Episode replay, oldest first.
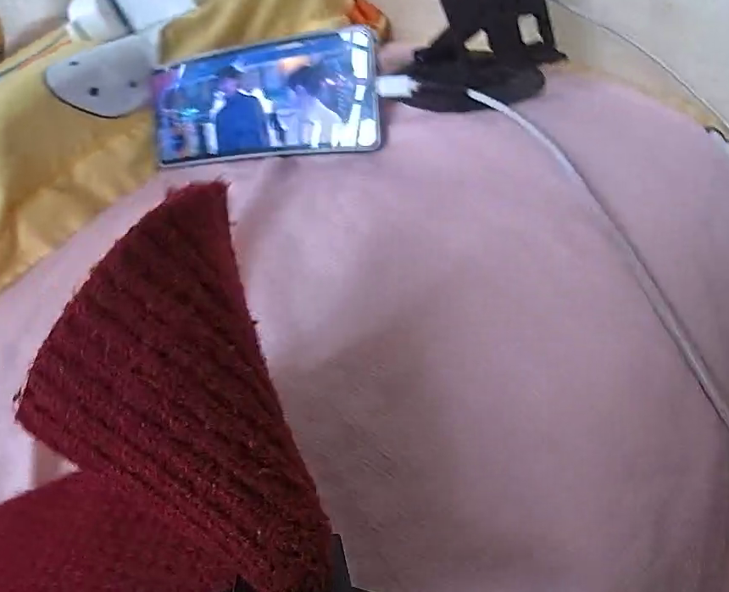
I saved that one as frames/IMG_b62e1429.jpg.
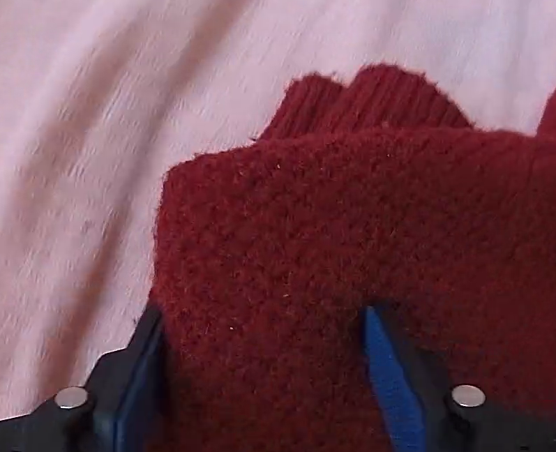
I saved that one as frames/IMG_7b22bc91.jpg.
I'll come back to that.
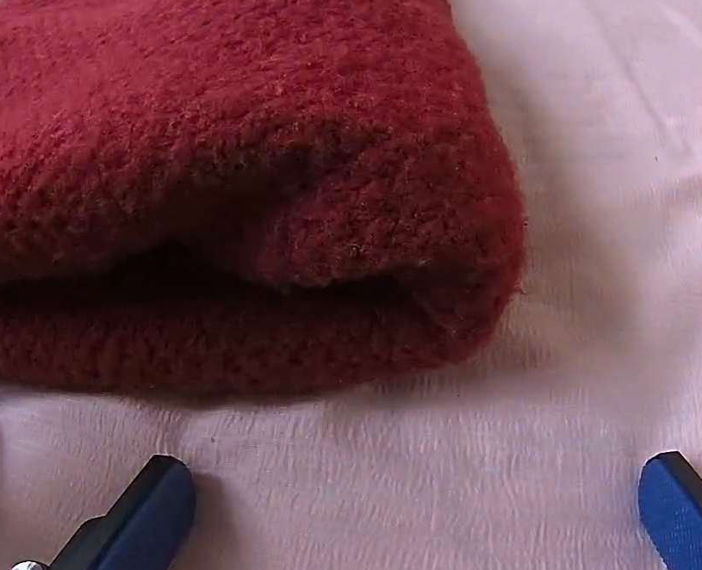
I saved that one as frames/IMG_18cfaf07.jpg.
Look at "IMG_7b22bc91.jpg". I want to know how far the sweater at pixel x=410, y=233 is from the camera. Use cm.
11.5
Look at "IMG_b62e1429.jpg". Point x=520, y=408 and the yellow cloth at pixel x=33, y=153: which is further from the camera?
yellow cloth at pixel x=33, y=153
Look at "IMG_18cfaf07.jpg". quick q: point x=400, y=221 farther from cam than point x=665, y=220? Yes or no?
No
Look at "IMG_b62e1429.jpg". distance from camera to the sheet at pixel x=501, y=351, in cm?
18.1
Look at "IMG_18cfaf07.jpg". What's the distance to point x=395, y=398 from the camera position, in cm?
12.2
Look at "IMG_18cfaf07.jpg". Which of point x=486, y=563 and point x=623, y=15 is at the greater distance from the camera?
point x=623, y=15
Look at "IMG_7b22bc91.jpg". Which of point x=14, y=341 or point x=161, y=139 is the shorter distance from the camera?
point x=14, y=341
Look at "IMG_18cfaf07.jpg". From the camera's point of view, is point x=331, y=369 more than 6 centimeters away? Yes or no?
Yes
